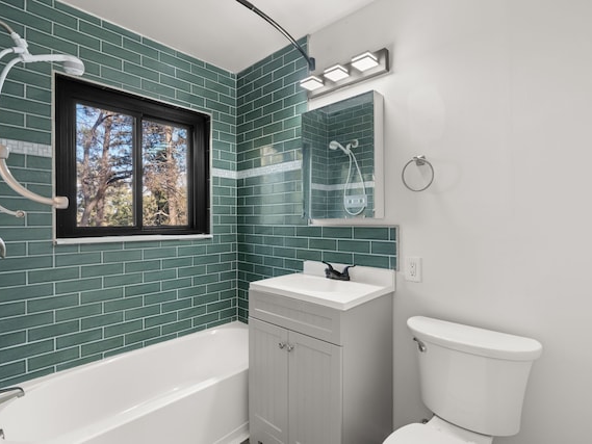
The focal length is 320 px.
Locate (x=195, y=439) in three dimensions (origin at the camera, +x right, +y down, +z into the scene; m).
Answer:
(-0.57, 1.23, 1.84)

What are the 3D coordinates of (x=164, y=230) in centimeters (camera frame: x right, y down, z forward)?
(-101, 6, 254)

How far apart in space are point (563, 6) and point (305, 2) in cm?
132

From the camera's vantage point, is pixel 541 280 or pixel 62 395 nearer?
pixel 541 280

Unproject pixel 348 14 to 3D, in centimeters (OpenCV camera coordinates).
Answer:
(34, -133, 205)

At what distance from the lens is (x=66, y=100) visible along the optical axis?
6.80ft

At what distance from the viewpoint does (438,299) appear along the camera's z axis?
167 cm

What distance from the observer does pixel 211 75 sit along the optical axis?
2.72 meters

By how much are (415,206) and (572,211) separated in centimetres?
67

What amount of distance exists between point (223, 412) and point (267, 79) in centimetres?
239

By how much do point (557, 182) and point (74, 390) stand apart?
2.78 meters

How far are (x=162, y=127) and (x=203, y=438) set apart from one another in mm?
2170

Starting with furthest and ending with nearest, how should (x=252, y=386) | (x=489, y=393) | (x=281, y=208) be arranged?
1. (x=281, y=208)
2. (x=252, y=386)
3. (x=489, y=393)

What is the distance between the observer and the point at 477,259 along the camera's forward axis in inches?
60.7

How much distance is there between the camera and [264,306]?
1.85 meters

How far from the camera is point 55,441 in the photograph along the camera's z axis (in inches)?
57.6

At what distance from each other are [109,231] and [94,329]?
64 cm

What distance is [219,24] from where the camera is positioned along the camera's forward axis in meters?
2.19

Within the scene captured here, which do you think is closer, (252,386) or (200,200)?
(252,386)

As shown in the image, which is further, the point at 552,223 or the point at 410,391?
the point at 410,391

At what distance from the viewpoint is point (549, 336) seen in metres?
1.34

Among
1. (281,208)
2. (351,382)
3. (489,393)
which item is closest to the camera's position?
(489,393)

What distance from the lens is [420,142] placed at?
173 centimetres
